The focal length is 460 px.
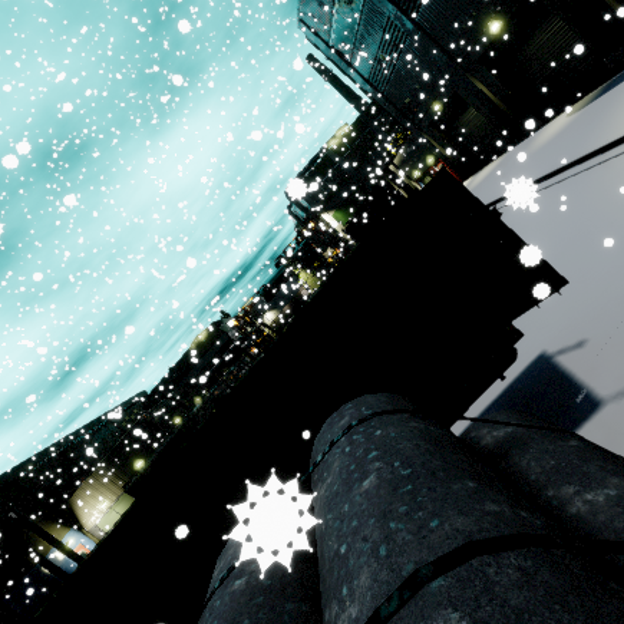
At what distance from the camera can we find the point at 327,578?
5.06 ft

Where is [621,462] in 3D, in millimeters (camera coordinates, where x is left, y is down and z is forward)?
(-1380, 668, 1914)

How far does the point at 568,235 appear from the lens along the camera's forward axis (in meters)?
9.80

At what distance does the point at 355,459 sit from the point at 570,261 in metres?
8.74

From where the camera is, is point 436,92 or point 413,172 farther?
point 413,172

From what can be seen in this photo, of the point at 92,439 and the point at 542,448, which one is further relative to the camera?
the point at 92,439

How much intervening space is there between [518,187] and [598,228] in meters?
8.31

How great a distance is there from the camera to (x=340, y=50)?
28632 millimetres

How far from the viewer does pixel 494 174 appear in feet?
73.2

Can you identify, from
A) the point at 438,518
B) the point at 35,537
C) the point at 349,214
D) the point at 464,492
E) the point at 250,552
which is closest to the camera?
the point at 250,552

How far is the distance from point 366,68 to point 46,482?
36439 millimetres

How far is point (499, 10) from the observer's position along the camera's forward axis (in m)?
16.8

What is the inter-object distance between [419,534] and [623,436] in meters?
4.87

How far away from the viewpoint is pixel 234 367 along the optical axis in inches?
956

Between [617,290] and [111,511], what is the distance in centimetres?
3652

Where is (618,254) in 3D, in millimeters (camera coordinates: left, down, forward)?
(-5402, -1008, 7412)

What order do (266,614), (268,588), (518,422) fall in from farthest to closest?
(518,422), (268,588), (266,614)

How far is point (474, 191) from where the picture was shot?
2389 centimetres

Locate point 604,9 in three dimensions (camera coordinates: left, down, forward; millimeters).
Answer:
(-9522, -9851, 13417)

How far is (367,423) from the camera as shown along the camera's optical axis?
2.31 meters

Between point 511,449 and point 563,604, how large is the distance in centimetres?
162

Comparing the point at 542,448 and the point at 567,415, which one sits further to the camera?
the point at 567,415

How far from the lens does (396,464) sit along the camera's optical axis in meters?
1.72
